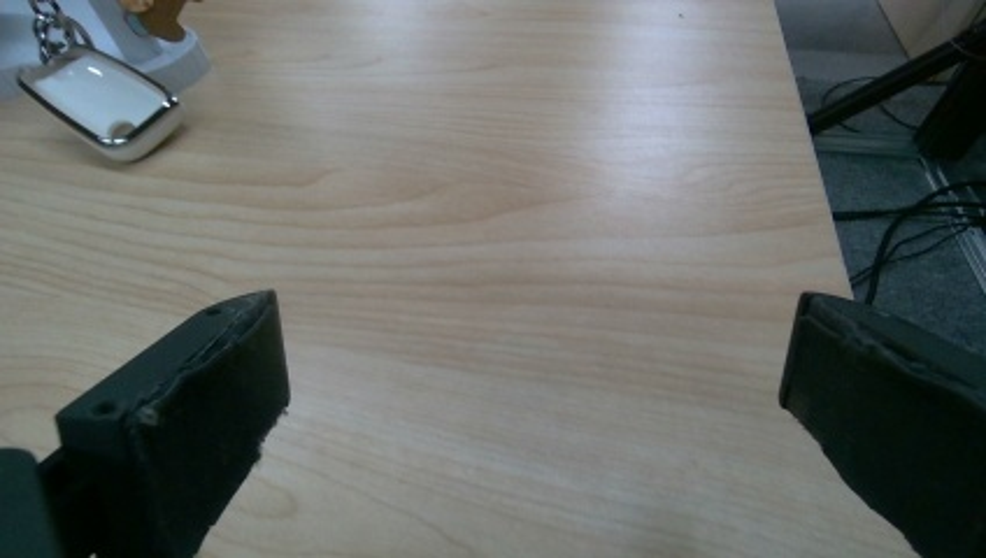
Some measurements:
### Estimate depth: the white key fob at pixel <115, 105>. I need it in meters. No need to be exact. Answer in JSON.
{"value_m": 0.23}

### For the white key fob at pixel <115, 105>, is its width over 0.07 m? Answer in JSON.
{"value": false}

